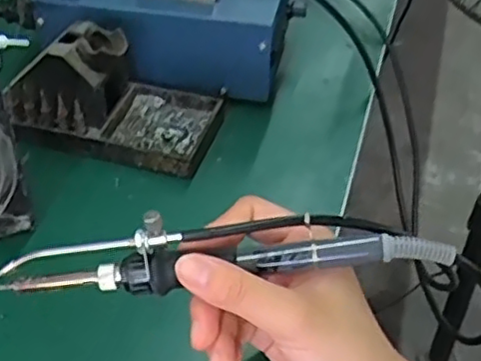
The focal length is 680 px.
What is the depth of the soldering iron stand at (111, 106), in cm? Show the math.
Opposite edges: (18, 74), (221, 126)
Actual span ≈ 14.5 cm
Apparent span = √((221 - 18)² + (126 - 74)²) = 210 px
Depth = focal length × actual span / apparent span = 680 × 14.5 / 210 = 47.0 cm
